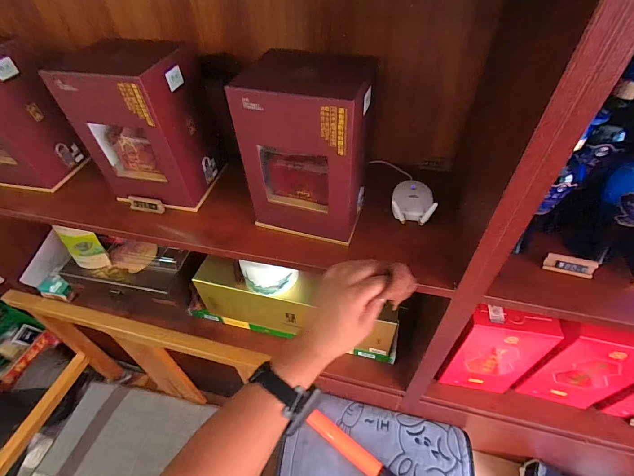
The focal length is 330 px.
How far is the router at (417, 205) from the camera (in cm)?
55.4
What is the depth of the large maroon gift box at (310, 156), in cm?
48.3
